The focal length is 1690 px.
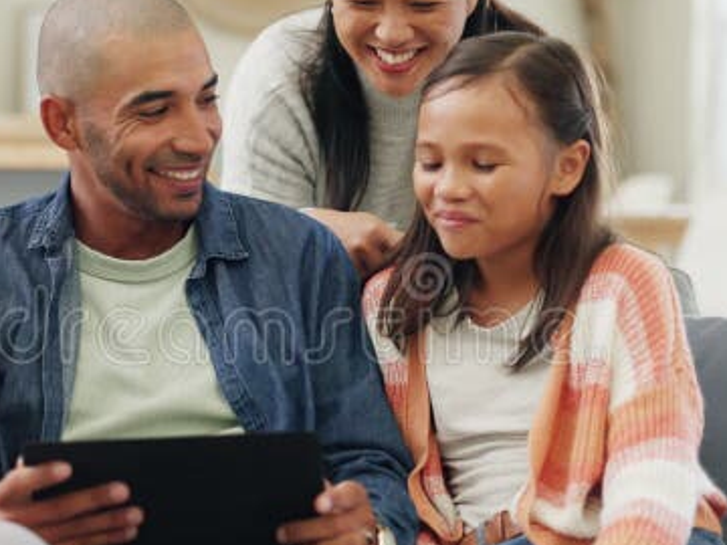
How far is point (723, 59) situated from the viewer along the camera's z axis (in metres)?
6.95

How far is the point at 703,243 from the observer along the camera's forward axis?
4.32 m

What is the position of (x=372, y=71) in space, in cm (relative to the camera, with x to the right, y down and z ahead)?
(1, -27, 228)

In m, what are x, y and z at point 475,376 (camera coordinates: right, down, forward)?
(0.13, 0.12, 1.95)

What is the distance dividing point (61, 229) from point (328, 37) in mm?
609

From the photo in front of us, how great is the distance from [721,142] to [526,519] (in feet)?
17.5

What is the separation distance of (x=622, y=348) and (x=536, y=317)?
13 centimetres

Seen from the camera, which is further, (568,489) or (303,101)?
(303,101)

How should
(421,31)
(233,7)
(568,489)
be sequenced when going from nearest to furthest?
(568,489) < (421,31) < (233,7)

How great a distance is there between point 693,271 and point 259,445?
9.53 feet

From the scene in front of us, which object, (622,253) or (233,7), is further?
(233,7)

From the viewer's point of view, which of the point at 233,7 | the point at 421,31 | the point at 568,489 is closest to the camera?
the point at 568,489

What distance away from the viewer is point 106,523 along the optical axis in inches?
62.3

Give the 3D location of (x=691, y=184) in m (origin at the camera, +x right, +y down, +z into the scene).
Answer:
(1.34, -0.36, 6.97)

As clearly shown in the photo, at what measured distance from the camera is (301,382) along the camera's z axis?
1886 millimetres

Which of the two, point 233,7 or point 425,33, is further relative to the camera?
point 233,7

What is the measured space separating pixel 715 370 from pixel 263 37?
0.83 meters

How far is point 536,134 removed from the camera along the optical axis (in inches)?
75.3

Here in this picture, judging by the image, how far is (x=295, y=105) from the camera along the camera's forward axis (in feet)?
7.80

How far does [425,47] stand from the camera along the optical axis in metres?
2.24

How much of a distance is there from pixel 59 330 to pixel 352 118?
66cm

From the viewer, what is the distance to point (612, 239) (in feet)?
6.52

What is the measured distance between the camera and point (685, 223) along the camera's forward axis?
5.55m
